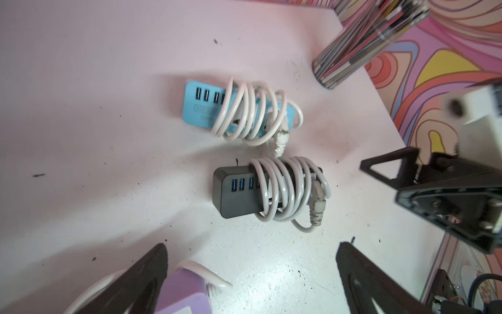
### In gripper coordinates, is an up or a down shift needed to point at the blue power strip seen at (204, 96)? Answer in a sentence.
In the tool frame, pointing straight at the blue power strip seen at (204, 96) requires the gripper to move up.

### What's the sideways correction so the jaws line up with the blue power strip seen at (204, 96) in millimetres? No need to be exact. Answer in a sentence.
The side-to-side move that centers the gripper on the blue power strip seen at (204, 96) is 58 mm to the left.

